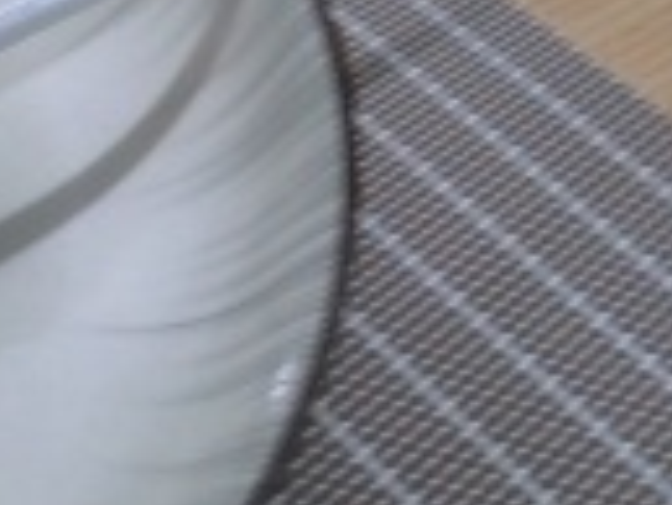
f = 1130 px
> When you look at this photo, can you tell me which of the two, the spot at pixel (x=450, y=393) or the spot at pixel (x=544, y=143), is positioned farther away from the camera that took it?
the spot at pixel (x=544, y=143)
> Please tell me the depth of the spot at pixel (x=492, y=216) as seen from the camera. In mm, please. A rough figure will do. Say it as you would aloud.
one hundred sixty-two millimetres
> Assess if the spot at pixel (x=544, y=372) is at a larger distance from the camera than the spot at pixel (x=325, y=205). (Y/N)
Y
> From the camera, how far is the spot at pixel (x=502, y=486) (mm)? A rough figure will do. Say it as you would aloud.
one hundred thirty-eight millimetres
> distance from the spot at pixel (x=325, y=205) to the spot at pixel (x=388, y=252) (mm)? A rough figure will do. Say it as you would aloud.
thirty-eight millimetres
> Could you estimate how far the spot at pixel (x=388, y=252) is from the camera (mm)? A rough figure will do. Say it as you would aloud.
one hundred fifty-five millimetres
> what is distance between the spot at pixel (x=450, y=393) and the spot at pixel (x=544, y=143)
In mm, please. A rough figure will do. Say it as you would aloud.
forty-six millimetres
